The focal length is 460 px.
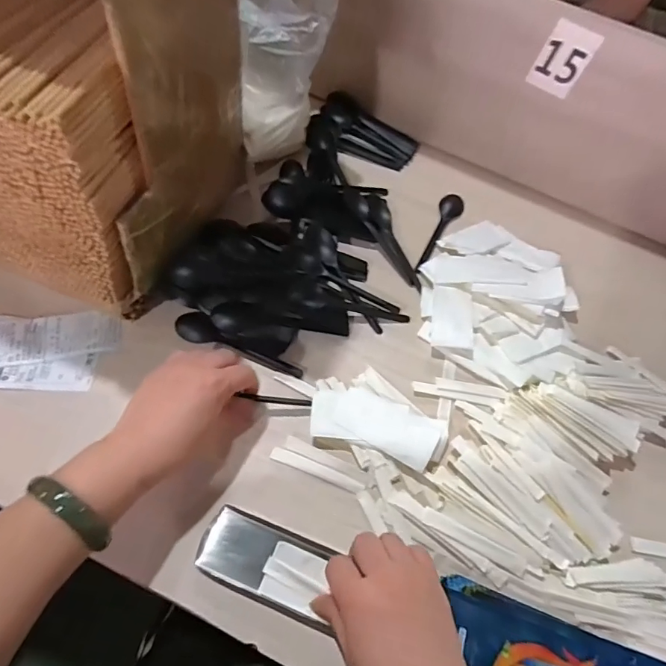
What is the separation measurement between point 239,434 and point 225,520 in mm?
75

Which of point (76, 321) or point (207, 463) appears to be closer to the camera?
point (207, 463)

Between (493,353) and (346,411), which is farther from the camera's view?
(493,353)

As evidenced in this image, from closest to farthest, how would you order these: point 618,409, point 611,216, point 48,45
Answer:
point 48,45, point 618,409, point 611,216

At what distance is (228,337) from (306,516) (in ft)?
0.626

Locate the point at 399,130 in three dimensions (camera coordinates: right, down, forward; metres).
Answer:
(0.094, -0.284, 0.651)

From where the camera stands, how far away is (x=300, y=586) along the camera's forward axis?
0.379 m

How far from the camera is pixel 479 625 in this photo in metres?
0.373

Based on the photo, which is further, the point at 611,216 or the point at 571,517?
the point at 611,216

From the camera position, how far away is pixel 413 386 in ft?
1.572

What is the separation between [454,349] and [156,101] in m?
0.356

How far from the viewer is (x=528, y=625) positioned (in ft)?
1.250

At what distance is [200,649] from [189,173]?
0.432 meters

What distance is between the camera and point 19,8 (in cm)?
33.9

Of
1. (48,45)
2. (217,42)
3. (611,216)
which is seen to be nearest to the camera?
(48,45)

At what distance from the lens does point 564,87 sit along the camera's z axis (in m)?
0.517

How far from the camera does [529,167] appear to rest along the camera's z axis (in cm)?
63.7

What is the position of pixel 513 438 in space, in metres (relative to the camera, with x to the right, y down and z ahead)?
(0.175, 0.103, 0.452)

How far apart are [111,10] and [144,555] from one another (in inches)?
16.04

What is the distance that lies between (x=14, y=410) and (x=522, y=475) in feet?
1.590

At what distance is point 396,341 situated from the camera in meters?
0.505

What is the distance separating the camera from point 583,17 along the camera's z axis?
502 millimetres

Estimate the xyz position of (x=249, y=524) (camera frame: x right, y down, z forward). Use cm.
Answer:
(-7.3, 16.8, 40.7)
